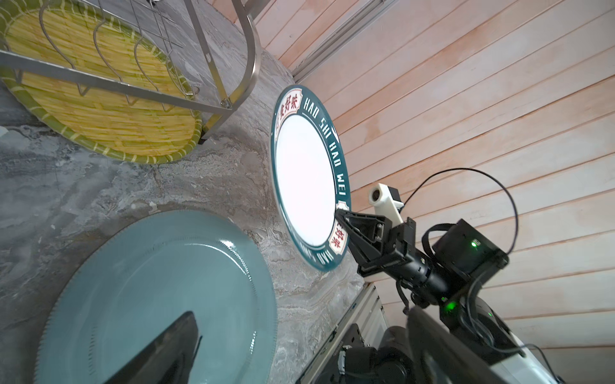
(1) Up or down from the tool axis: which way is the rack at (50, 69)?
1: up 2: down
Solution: 1
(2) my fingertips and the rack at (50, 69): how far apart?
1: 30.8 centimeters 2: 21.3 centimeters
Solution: 2
